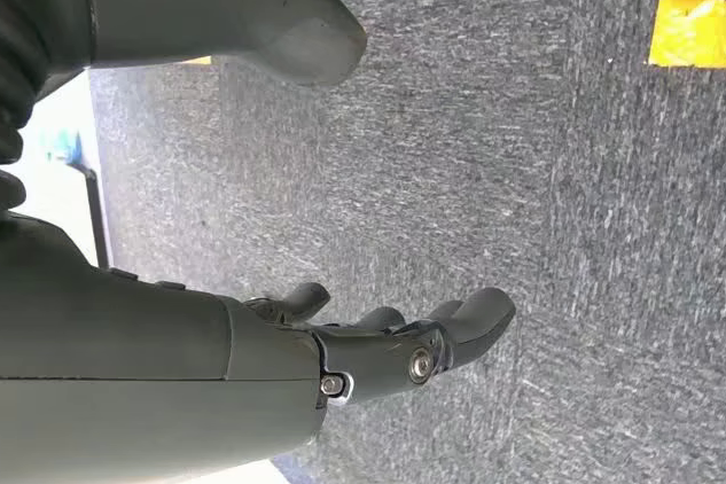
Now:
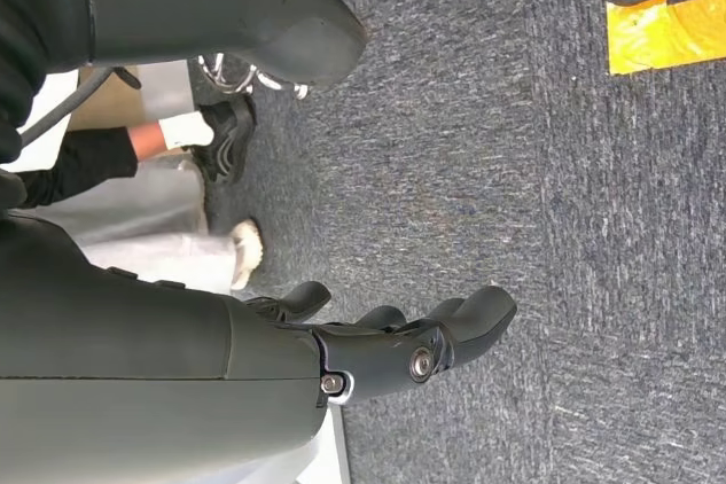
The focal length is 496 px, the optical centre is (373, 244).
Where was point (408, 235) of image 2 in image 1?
[410, 190]
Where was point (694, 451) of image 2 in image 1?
[645, 443]
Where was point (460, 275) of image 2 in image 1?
[455, 239]
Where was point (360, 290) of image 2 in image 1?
[353, 235]
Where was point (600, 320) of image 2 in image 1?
[584, 308]
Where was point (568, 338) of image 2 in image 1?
[549, 319]
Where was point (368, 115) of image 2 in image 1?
[390, 58]
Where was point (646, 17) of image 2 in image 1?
[699, 9]
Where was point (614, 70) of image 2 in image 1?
[653, 60]
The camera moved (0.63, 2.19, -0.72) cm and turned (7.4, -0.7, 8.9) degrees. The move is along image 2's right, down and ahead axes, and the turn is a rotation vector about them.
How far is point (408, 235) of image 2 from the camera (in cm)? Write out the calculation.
Same point in image 1: (410, 190)
Lens distortion: small
With the camera's turn undone = (410, 190) rotated by (-7.4, 0.7, -8.9) degrees = (412, 248)
Shift in y = 248 − 235 = 13 px
Pixels from centre = 248 − 244 = 4 px
Depth = (focal length × move down − pixels from centre × move ahead) ÷ shift = (496 × 2.19 − 4 × (-0.72)) ÷ 13 = (1086.24 − (-2.88)) ÷ 13 = 1089.12 ÷ 13 = 83.8 cm
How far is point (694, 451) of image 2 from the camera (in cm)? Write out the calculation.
Same point in image 1: (645, 443)
Lens distortion: small
With the camera's turn undone = (645, 443) rotated by (-7.4, 0.7, -8.9) degrees = (704, 474)
Shift in y = 474 − 451 = 23 px
Pixels from centre = 474 − 244 = 230 px
Depth = (focal length × move down − pixels from centre × move ahead) ÷ shift = (496 × 2.19 − 230 × (-0.72)) ÷ 23 = (1086.24 − (-165.6)) ÷ 23 = 1251.84 ÷ 23 = 54.4 cm
